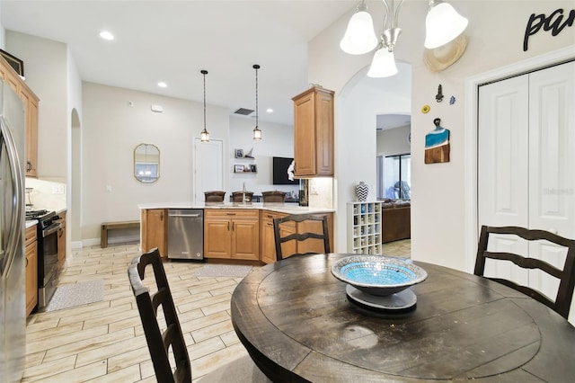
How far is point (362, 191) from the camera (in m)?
4.000
